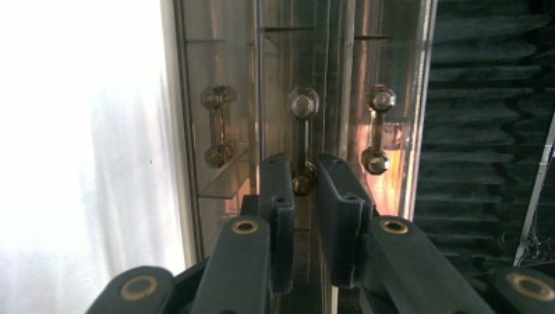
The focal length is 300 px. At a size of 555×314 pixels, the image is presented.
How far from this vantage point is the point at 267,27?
0.101m

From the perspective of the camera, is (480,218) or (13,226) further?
(480,218)

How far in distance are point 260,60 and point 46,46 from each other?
6.5cm

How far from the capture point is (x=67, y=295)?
80mm

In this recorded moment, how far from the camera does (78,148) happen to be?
8.1 cm

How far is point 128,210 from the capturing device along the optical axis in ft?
0.343

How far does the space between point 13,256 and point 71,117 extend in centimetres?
3.5

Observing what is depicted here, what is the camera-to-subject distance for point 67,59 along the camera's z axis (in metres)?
0.077

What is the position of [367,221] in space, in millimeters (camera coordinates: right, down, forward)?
(23, 16, 77)

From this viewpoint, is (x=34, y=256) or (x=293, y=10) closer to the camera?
(x=34, y=256)

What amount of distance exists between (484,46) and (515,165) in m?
0.765

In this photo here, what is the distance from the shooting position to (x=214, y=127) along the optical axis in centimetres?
13.4

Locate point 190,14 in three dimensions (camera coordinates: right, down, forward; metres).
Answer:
(-0.036, -0.059, 0.125)

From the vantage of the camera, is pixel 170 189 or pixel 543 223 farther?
pixel 543 223

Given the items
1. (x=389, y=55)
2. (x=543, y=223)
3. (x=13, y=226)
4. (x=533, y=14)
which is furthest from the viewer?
(x=543, y=223)

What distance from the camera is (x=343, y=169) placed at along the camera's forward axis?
0.092m

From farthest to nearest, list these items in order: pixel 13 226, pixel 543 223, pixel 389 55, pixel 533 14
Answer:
pixel 543 223, pixel 533 14, pixel 389 55, pixel 13 226

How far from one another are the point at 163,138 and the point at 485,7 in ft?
6.861

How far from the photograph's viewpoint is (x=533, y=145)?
1816 mm

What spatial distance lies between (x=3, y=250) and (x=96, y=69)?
5.1 centimetres

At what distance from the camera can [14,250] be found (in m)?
0.066

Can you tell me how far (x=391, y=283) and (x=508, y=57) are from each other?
7.067ft

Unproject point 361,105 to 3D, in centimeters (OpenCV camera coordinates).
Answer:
(2.9, -1.8, 10.3)
